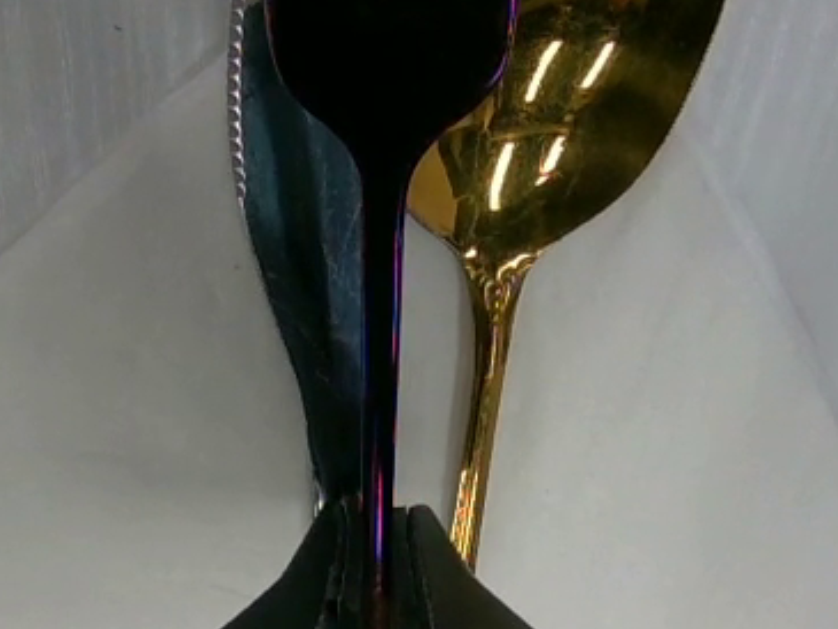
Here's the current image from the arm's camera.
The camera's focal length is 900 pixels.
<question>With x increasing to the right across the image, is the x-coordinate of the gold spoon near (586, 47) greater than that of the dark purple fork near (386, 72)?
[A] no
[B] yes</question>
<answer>B</answer>
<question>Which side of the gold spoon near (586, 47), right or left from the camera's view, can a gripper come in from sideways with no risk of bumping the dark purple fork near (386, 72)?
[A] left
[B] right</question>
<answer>B</answer>
